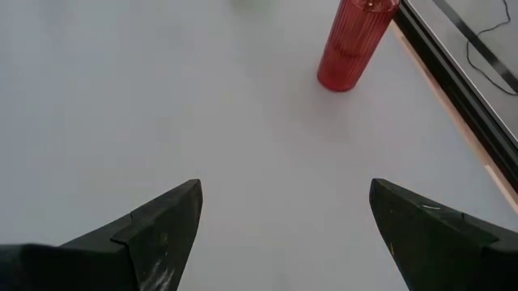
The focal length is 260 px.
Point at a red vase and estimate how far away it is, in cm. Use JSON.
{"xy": [364, 15], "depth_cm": 23.2}
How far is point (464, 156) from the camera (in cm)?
29.4
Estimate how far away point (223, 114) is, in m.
0.309
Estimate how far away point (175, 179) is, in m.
0.273
